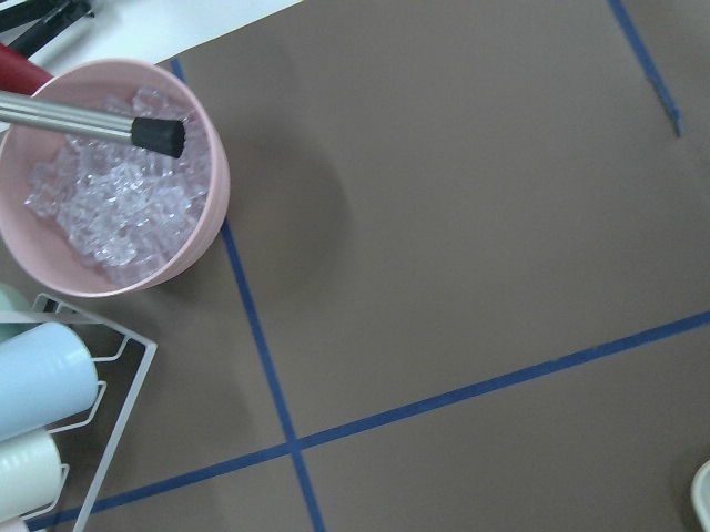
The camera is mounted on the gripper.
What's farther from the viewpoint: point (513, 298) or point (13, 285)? Point (13, 285).
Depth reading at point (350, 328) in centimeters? 45.3 centimeters.
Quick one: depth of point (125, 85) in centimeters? 43.2 centimeters.
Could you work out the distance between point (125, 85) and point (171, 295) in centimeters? 18.8 centimeters.
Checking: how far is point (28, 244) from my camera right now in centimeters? 42.4 centimeters.
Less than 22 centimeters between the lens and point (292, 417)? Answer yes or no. No.
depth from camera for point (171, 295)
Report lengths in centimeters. 48.6 centimeters.
